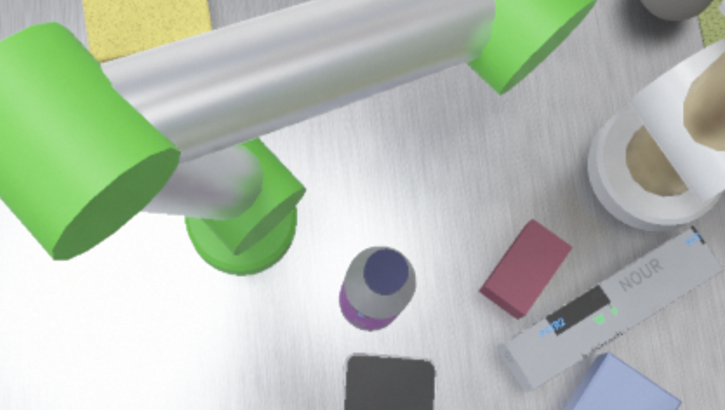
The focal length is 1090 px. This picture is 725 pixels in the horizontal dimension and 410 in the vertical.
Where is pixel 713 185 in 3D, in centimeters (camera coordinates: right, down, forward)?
(23.9, -1.4, 76.7)

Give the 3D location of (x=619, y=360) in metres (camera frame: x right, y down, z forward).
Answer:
(0.195, 0.118, 0.861)

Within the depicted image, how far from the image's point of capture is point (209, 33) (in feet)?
1.585

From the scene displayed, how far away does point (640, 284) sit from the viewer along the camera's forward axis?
874 millimetres

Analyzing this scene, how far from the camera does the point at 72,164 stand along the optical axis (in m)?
0.418

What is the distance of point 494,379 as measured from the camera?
2.910 ft

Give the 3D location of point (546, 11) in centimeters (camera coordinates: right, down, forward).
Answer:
(9.0, -9.5, 53.6)

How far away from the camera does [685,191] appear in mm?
895

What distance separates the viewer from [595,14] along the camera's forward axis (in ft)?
3.152

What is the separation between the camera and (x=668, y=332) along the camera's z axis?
90.5 centimetres

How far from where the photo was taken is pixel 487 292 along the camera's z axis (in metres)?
0.884

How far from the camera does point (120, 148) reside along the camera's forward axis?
1.392 feet
